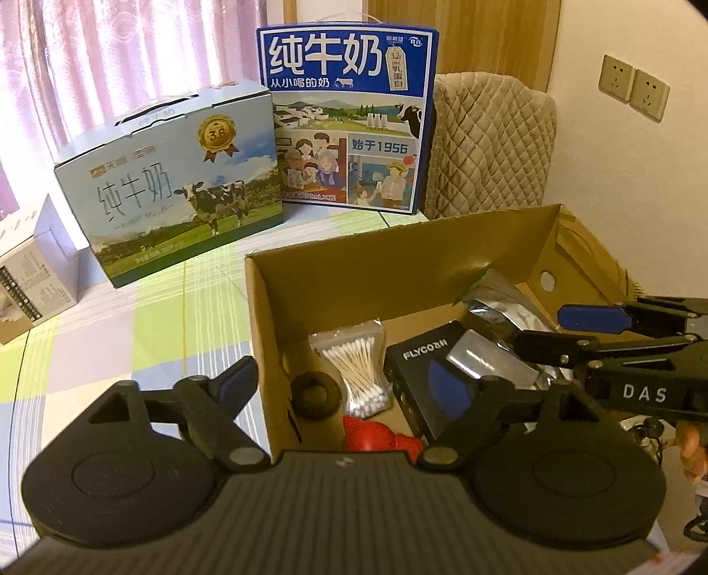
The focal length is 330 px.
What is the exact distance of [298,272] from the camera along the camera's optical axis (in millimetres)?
269

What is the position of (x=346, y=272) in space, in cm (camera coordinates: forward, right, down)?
(28.6, 0.1, -0.9)

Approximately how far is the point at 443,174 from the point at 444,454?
0.596 m

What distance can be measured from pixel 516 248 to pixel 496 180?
39.0 cm

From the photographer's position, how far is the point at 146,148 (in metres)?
0.300

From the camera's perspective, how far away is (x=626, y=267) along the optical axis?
1.843ft

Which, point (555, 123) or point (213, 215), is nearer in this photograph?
point (213, 215)

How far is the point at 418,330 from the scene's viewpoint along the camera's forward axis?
354 millimetres

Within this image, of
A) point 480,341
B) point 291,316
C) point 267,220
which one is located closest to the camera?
point 480,341

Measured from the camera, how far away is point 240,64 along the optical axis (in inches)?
39.01

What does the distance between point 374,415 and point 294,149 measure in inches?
14.43

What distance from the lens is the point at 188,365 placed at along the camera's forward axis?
0.320 meters

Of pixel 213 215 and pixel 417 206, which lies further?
pixel 417 206

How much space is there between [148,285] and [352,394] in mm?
313

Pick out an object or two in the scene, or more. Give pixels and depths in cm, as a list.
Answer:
- foil pouch (499, 304): 26.9 cm
- black FLYCO carton (415, 366): 27.5 cm

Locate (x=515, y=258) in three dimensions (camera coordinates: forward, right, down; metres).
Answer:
(0.350, 0.198, -0.029)

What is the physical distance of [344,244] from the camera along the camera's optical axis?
263 millimetres

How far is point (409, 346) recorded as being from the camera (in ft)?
0.945
